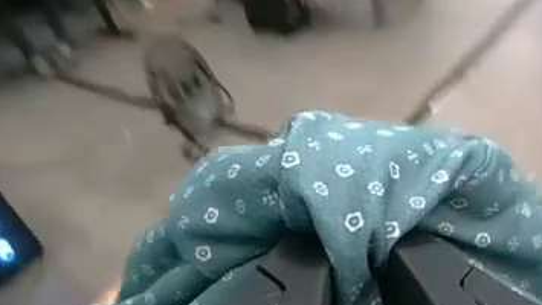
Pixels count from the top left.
Depth reading at the surface at 405,101, in metres?
2.6

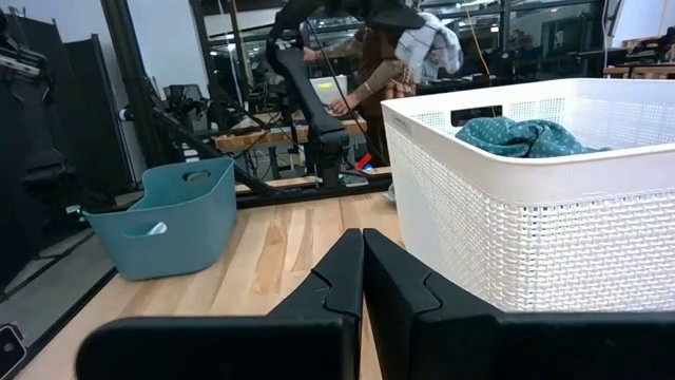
Depth reading at the surface at 54,16, in metres?
3.0

